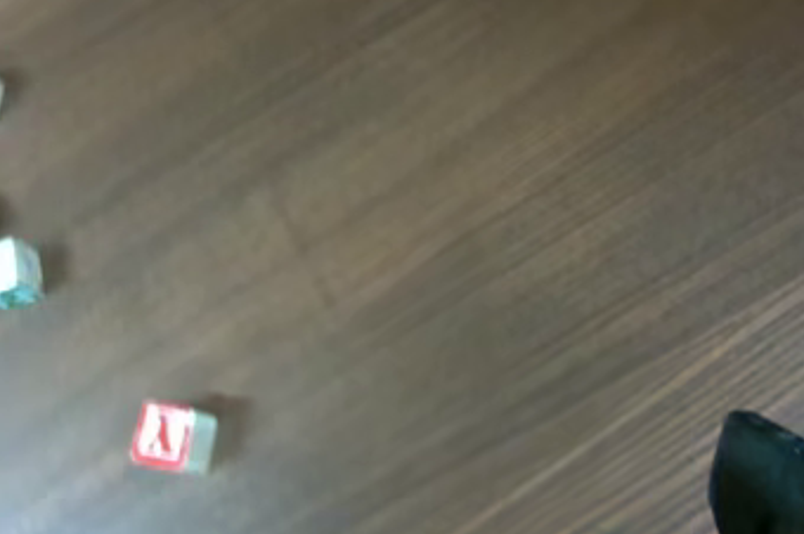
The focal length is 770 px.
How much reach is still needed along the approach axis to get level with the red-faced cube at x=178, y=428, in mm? The axial distance from the jaws to the red-faced cube at x=178, y=428 is 225 mm.
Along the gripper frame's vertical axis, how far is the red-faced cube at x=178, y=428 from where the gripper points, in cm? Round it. The gripper's vertical error to the red-faced cube at x=178, y=428, expressed in its own frame, is 21 cm down.
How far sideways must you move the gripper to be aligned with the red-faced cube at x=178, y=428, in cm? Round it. To be in line with the red-faced cube at x=178, y=428, the fingertips should slide 8 cm to the left.
